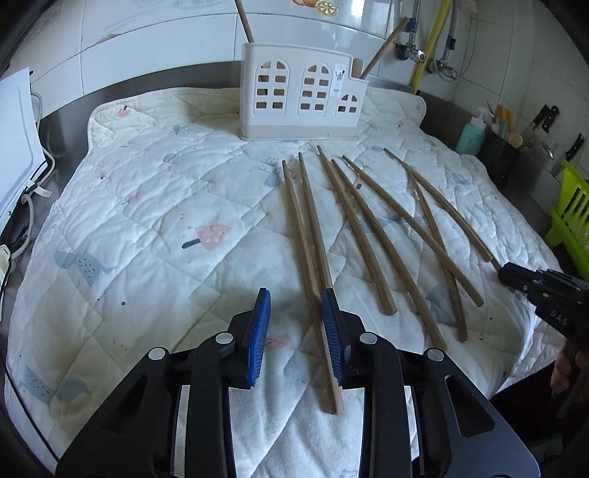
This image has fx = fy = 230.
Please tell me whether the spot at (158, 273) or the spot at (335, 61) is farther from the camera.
The farther one is the spot at (335, 61).
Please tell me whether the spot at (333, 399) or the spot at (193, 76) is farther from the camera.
The farther one is the spot at (193, 76).
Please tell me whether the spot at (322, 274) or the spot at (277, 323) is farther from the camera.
The farther one is the spot at (322, 274).
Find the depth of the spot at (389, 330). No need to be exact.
Roughly 13 cm from the viewpoint.
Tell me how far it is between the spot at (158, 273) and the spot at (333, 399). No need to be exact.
Around 13 cm, point to point.
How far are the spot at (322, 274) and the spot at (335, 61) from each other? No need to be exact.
About 28 cm.
